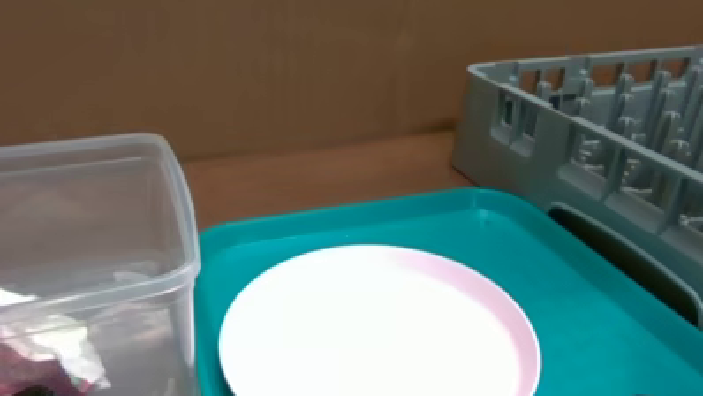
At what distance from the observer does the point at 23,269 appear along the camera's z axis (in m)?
0.39

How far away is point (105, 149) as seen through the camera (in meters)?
0.38

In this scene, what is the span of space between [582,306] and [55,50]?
492 mm

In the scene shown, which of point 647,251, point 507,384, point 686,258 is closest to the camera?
point 507,384

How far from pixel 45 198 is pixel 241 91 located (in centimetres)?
26.0

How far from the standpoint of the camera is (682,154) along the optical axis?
56.6cm

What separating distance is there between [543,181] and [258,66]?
0.30m

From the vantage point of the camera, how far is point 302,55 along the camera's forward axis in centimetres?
60.1

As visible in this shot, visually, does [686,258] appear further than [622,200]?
No

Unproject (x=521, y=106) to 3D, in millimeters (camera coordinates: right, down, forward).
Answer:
(151, -81, 516)

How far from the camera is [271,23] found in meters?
0.58

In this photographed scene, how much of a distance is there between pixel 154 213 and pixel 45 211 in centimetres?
7.1

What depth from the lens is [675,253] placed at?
0.38m

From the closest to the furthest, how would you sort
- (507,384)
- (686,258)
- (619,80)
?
(507,384), (686,258), (619,80)

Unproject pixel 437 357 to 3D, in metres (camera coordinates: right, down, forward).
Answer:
(0.052, 0.097, 0.347)

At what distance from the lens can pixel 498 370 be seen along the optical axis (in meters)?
0.34

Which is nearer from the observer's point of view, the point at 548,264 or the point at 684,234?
the point at 684,234

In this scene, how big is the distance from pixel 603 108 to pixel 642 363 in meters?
0.37

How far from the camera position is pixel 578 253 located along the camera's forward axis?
1.463 ft

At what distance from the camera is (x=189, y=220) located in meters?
0.28

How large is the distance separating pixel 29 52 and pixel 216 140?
0.19 m

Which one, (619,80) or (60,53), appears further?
(619,80)

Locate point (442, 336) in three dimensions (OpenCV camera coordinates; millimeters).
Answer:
(58, 88, 363)
